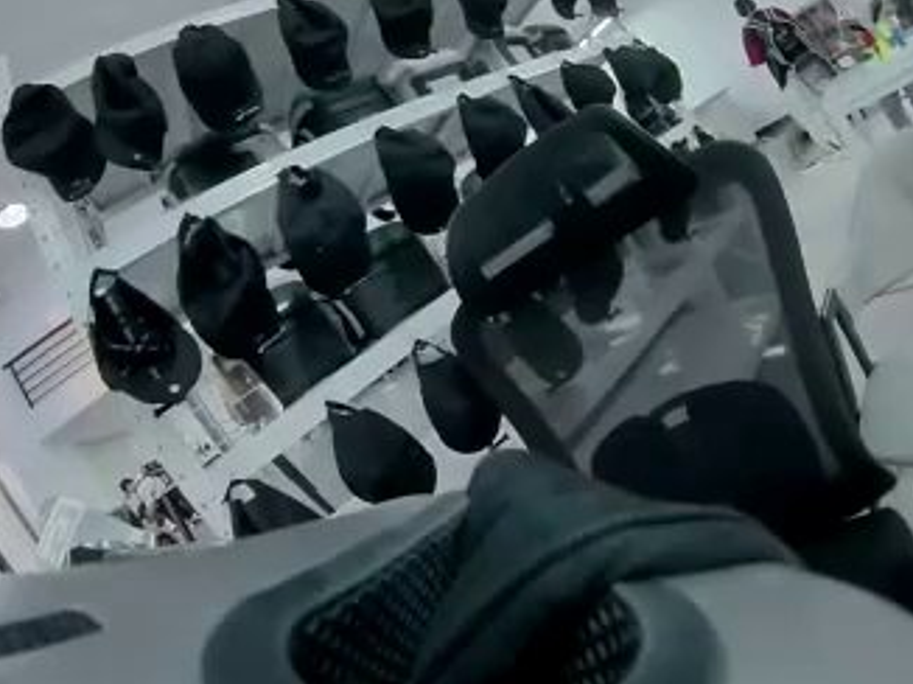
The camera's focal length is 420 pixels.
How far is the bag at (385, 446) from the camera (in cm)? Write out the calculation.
True size ≈ 14.2 cm
Opposite edges: (334, 456), (417, 440)
Size in the image = √((417 - 334)² + (456 - 440)²) = 85 px
Distance from the camera = focal length × true size / size in the image = 420 × 14.2 / 85 = 70.2 cm
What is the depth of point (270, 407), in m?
0.72
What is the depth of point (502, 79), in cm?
112.3
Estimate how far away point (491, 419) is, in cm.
76.6
